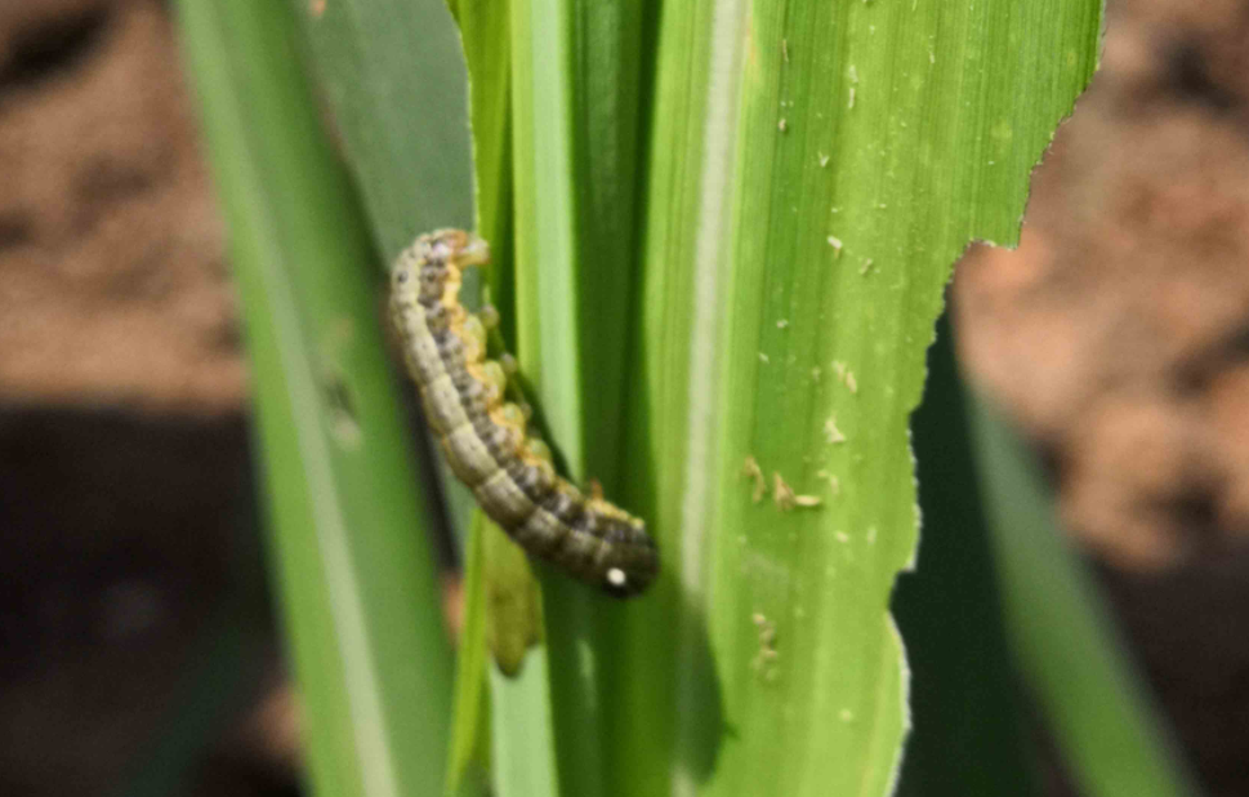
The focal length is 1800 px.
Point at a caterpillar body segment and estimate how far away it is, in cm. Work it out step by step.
Position in the image: (502, 426)
Opposite edges: (396, 261), (618, 596)
Size in the image = √((618 − 396)² + (596 − 261)²) = 402 px
Real size ≈ 2.8 cm
Depth = focal length × real size / size in the image = 1800 × 2.8 / 402 = 12.5 cm
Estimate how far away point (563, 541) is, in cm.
12.4
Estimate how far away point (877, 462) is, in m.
0.116
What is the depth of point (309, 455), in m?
0.152
